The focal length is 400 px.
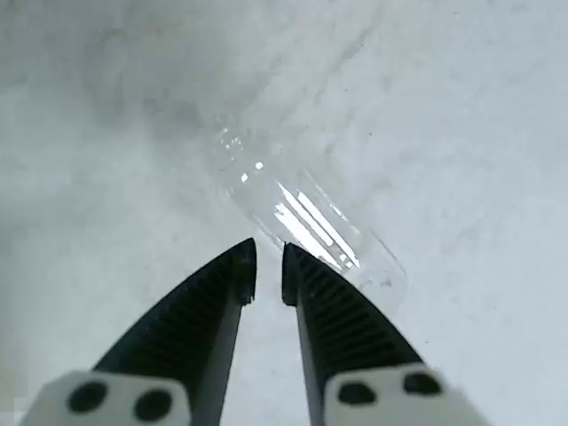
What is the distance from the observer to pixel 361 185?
0.737 feet

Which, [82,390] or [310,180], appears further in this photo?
[310,180]

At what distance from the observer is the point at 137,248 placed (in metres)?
0.183

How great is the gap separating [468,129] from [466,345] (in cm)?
14.1

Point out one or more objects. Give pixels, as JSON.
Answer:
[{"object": "clear bottle", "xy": [311, 223]}]

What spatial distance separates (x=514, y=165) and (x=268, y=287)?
0.598 feet

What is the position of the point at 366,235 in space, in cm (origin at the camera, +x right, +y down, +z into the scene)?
(4.2, 1.3, 22.9)

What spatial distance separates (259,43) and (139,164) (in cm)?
8.2

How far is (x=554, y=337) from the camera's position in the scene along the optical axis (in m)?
0.302

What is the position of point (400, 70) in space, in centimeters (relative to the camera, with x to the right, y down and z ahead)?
(6.2, -8.1, 22.8)

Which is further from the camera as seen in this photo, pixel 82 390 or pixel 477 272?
pixel 477 272

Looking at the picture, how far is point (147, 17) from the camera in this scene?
0.175 m

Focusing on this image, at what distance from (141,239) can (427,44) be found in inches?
7.25

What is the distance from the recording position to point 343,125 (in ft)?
0.715

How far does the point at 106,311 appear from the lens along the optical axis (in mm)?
177

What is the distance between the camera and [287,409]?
0.216m

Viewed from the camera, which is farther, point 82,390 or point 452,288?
point 452,288

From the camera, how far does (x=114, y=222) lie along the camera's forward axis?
0.182m
